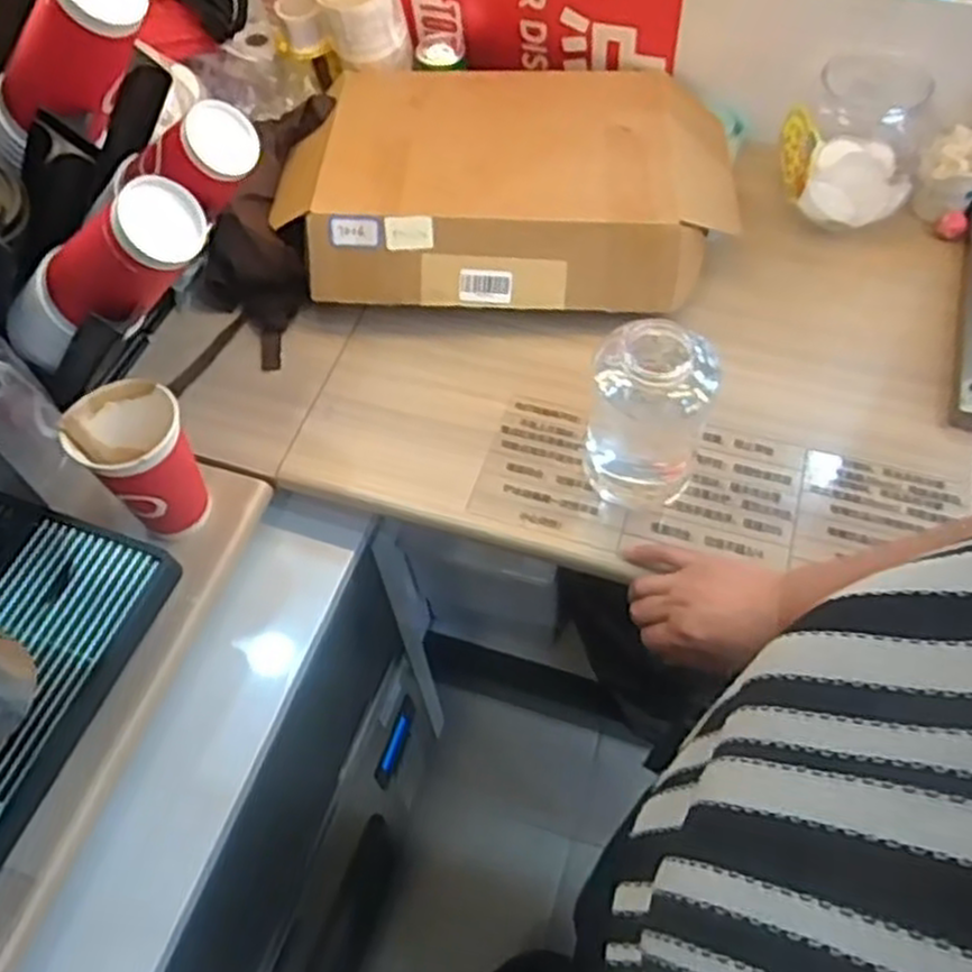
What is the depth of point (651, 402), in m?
0.666
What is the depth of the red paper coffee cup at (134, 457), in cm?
71.1
